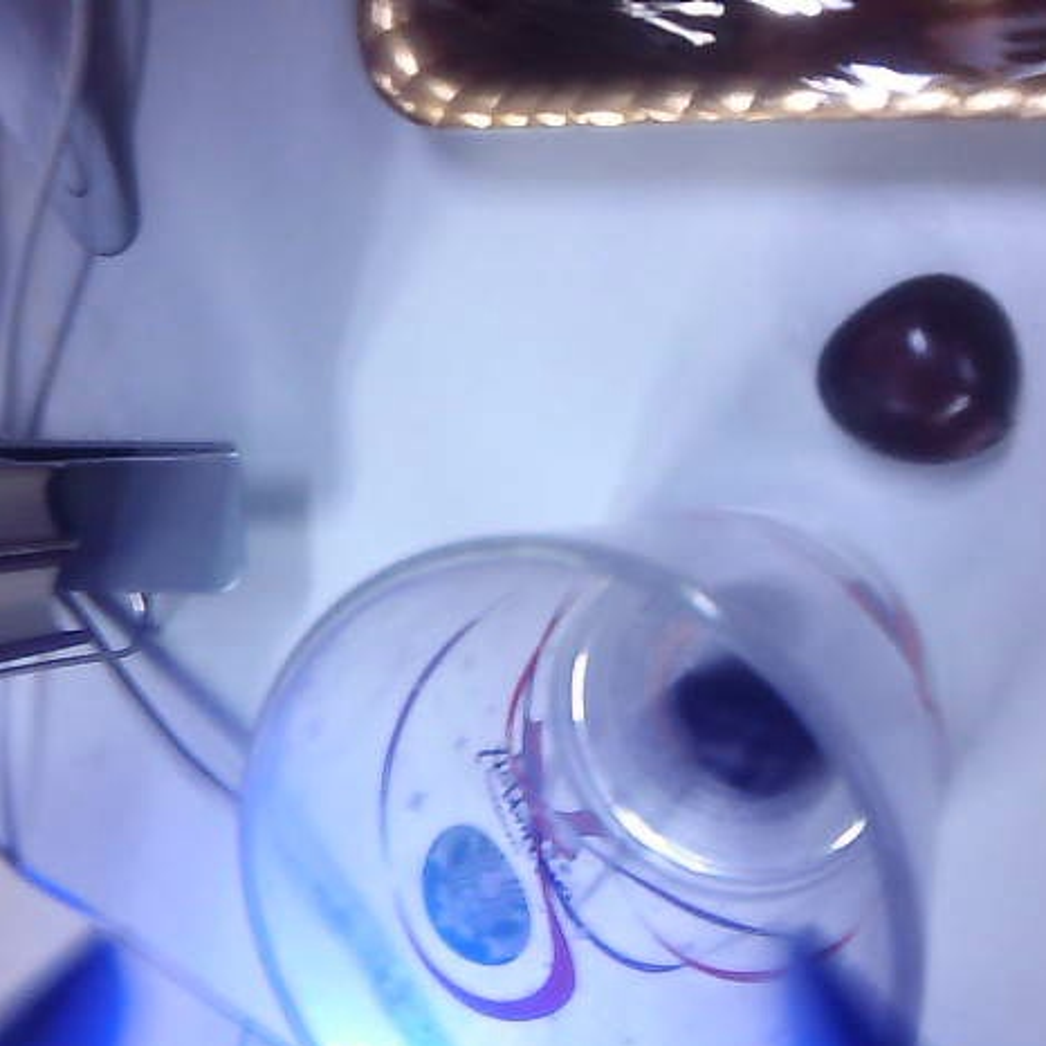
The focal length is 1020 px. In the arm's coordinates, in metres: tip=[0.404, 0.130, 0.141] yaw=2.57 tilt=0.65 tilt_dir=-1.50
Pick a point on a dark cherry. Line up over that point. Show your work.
Dark cherry: at (744, 728)
Where the gripper would land: (736, 720)
Error right in the picture ≈ 0.001 m
Error up in the picture ≈ -0.002 m
Picture right, in the arm's axes = (cos(yaw), sin(yaw)) = (cos(2.57), sin(2.57)) = (-0.841, 0.541)
Picture up, in the arm's axes = (-sin(yaw), cos(yaw)) = (-0.541, -0.841)
Move = error right × picture right + error up × picture up = 0.001 × (-0.841, 0.541) + (-0.002) × (-0.541, -0.841) = (0.000, 0.002) m
Target = tip + move = (0.404, 0.130) + (0.000, 0.002) = (0.404, 0.132) m
Length of the move = √(0.000² + 0.002²) = 0.002 m
Already lined up (within 0.02 m)? 0.002 < 0.02, so yes
